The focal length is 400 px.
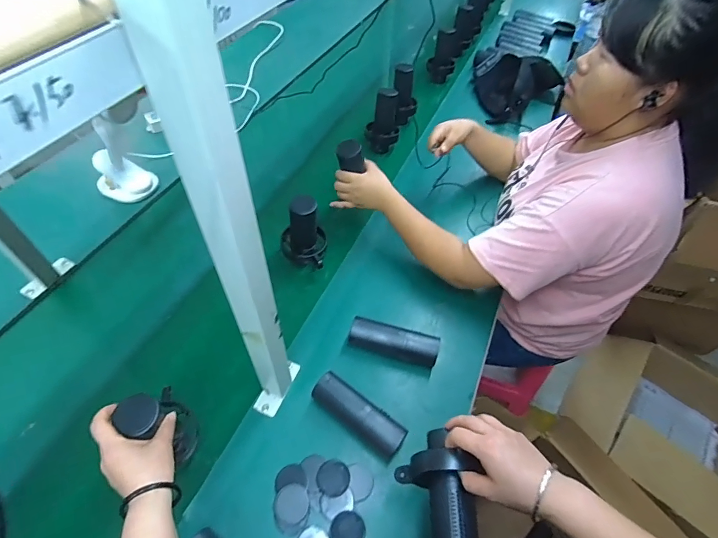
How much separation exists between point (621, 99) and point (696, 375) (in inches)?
49.43

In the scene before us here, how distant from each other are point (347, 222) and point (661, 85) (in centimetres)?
64.2

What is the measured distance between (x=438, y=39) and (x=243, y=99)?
2.184 feet

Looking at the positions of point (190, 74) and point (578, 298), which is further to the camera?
point (578, 298)

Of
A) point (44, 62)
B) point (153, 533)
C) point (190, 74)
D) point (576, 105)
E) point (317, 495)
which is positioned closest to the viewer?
point (44, 62)

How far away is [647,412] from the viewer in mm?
1455

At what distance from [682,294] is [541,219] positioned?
2.998 ft

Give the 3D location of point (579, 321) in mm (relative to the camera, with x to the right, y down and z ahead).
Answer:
(464, 111, 844)

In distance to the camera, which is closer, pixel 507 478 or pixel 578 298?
pixel 507 478

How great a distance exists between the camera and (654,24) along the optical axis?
539 mm

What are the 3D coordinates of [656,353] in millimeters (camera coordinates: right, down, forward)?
(1047, 297, 1410)

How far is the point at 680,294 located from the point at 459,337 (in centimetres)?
92.6

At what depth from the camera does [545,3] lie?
193.4 cm

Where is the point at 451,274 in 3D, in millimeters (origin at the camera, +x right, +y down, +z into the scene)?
(182, 10, 788)

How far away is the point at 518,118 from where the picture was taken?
123.1 cm

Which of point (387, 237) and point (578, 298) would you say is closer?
point (578, 298)

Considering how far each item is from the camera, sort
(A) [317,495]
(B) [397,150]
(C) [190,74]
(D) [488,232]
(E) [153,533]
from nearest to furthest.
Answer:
(C) [190,74], (E) [153,533], (A) [317,495], (D) [488,232], (B) [397,150]

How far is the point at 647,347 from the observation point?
1380mm

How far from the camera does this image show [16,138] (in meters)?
0.21

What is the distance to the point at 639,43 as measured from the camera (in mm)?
556

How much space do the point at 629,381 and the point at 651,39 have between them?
44.73 inches

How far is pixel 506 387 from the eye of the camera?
1385 mm

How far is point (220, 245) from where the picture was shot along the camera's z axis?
1.268 ft
